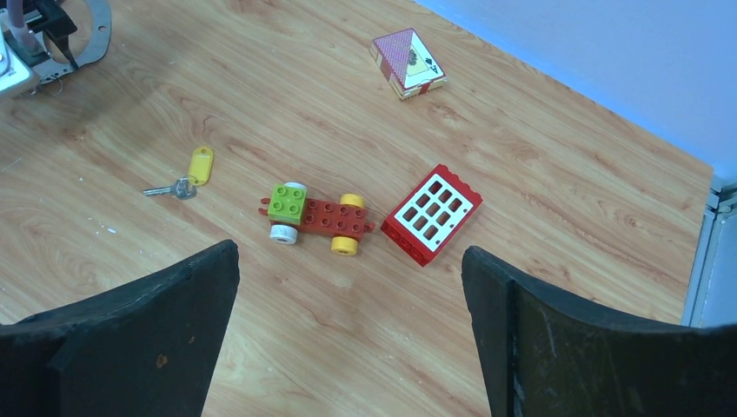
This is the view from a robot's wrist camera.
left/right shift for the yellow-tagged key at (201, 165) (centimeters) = left: 18
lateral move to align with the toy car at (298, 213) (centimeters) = left: 6
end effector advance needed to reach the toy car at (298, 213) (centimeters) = 14
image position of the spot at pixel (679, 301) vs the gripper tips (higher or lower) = lower
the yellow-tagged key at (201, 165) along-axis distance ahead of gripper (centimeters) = 22
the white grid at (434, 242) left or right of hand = right
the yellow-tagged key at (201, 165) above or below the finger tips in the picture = above
